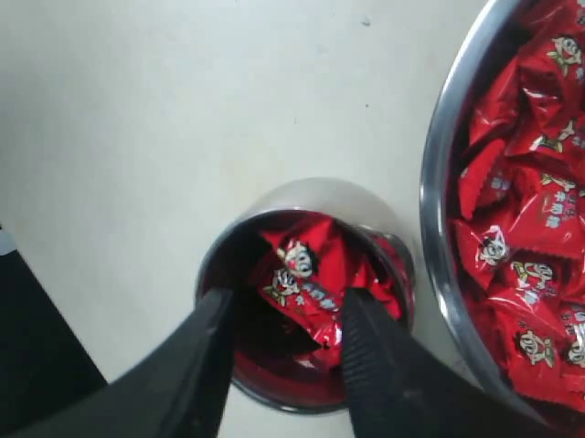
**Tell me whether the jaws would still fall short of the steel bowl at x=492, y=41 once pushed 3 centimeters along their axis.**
Yes.

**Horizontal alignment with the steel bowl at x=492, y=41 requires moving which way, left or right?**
Right.

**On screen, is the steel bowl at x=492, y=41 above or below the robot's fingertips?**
Above.

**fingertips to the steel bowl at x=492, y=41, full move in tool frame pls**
Right: 6.9 centimeters, up: 6.9 centimeters and forward: 5.9 centimeters.

